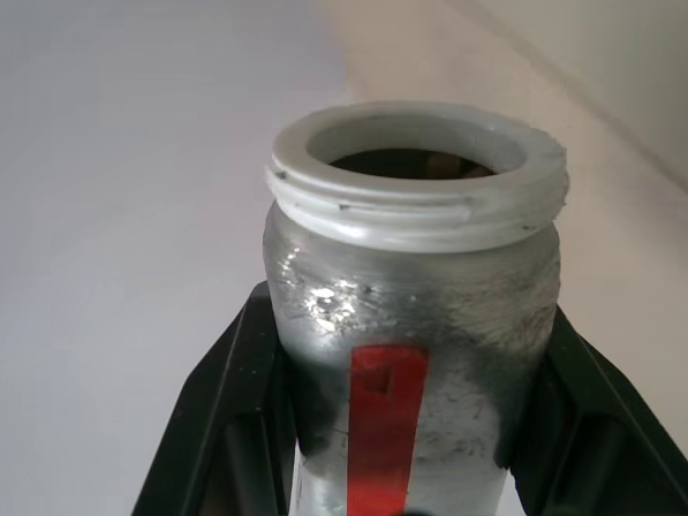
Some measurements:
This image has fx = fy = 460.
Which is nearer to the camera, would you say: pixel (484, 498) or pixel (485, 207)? Pixel (485, 207) is nearer.
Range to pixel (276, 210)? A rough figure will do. It's about 64mm away.
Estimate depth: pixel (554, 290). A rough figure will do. Looks like 63mm.
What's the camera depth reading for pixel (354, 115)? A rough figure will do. 68mm from the camera.
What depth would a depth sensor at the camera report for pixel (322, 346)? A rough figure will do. 61mm or so.
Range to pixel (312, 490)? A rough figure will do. The camera is 80mm from pixel (312, 490).
